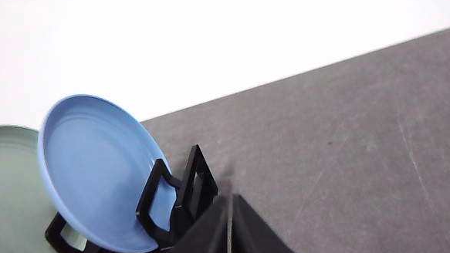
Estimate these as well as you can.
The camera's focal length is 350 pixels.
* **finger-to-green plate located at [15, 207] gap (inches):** 15.7
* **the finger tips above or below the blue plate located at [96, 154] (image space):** below
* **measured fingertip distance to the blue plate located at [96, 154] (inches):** 13.2
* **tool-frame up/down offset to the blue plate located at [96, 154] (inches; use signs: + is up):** -4.5
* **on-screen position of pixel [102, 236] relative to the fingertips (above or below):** below
